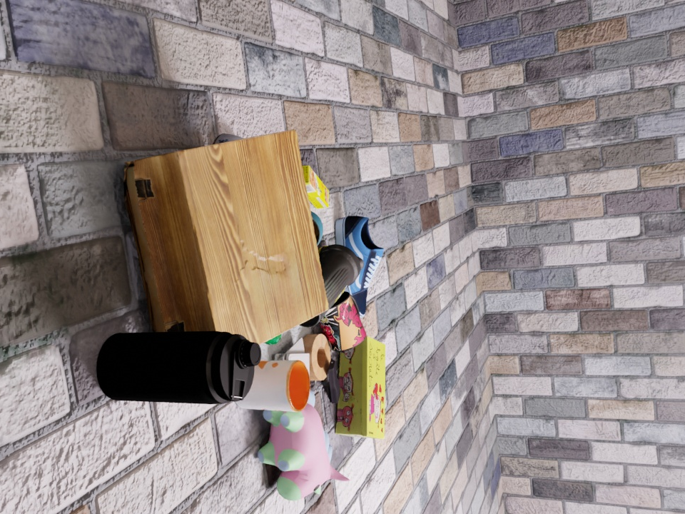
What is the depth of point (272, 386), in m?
1.039
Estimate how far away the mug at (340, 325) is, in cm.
138.0
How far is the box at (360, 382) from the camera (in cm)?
148.6
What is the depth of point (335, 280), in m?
1.279
